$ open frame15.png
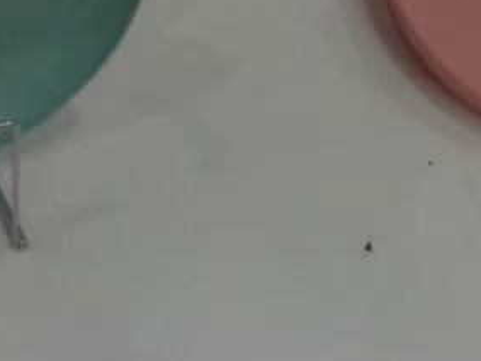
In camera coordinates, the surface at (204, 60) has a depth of 0.539 m.
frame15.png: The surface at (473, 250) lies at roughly 0.535 m from the camera.
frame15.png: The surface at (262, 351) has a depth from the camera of 0.469 m.
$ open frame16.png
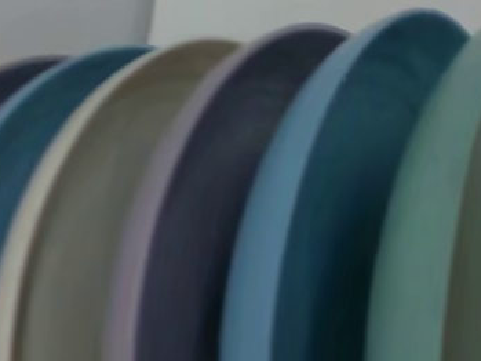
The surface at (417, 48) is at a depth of 0.264 m.
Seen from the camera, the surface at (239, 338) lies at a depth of 0.192 m.
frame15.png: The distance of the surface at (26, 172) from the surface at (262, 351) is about 0.132 m.
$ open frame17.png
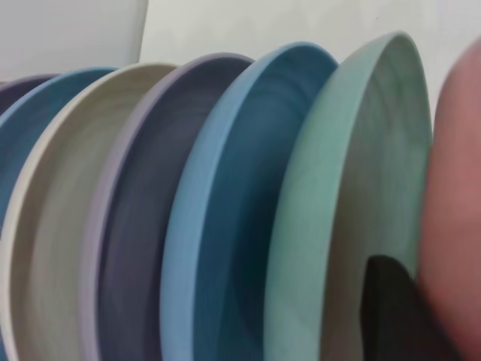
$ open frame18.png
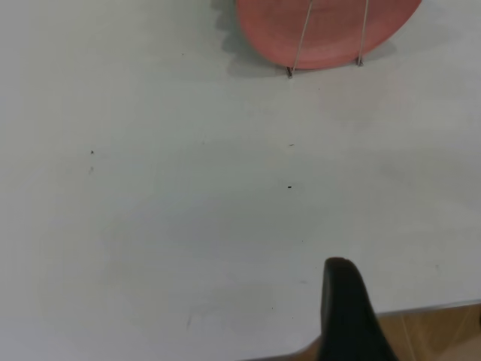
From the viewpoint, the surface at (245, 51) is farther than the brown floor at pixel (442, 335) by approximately 0.151 m.
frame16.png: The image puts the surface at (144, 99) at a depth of 0.259 m.
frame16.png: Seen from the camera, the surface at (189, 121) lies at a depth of 0.220 m.
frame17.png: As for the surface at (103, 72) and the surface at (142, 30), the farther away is the surface at (142, 30).
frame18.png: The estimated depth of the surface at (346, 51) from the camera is 0.539 m.
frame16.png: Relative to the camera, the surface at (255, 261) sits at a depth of 0.193 m.
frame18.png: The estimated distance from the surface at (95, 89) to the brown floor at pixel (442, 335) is 0.444 m.
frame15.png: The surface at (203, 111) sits 0.524 m from the camera.
